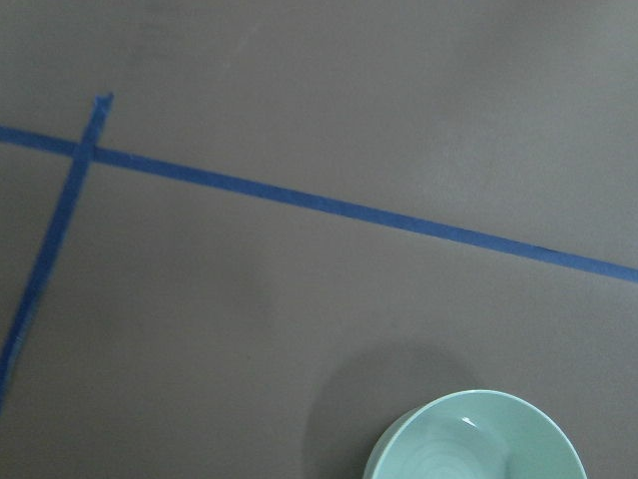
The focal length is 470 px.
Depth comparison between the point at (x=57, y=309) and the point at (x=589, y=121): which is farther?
The point at (x=589, y=121).
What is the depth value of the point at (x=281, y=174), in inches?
Roughly 11.5 in.
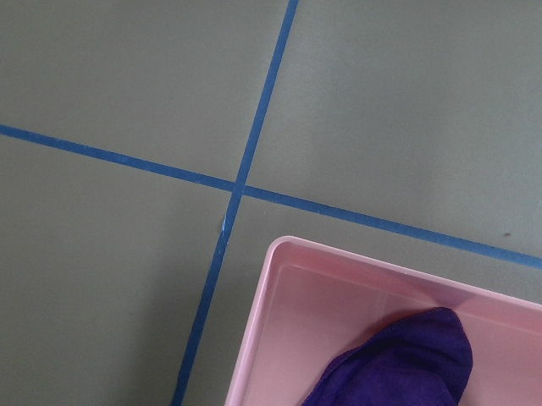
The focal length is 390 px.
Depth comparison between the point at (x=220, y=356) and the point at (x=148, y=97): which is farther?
The point at (x=148, y=97).
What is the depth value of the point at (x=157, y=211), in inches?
Roughly 15.0 in.
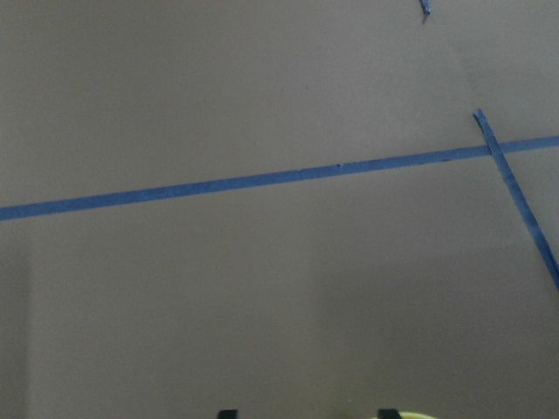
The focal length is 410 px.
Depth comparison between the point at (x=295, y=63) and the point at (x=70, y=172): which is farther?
The point at (x=295, y=63).
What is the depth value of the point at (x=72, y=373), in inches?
Roughly 9.4 in.
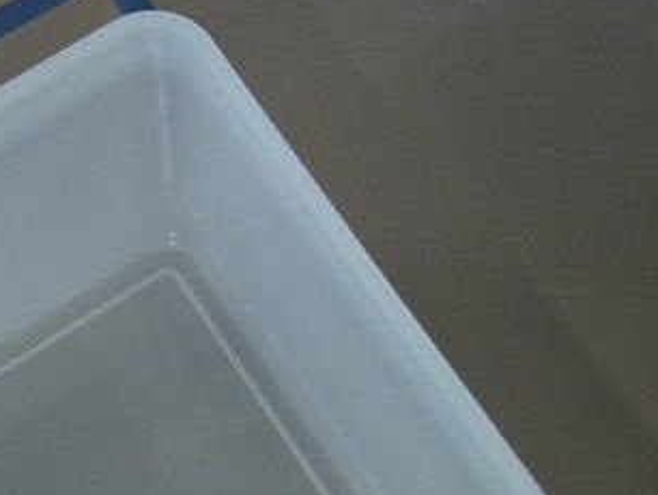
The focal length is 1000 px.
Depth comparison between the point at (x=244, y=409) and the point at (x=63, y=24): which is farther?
The point at (x=63, y=24).
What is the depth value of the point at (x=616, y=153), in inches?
Roughly 12.7 in.
